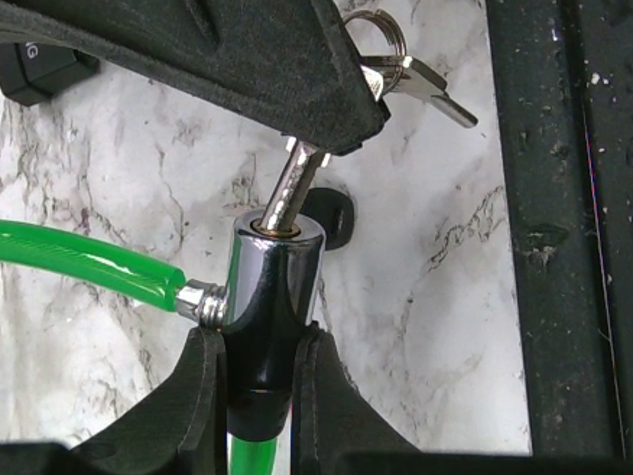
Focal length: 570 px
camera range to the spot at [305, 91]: 11.6 cm
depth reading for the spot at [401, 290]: 23.2 cm
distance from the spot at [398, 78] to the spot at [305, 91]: 2.3 cm
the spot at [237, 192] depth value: 26.4 cm
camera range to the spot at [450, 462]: 3.4 cm
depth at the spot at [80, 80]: 30.1 cm
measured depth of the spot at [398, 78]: 12.6 cm
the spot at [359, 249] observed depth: 24.0 cm
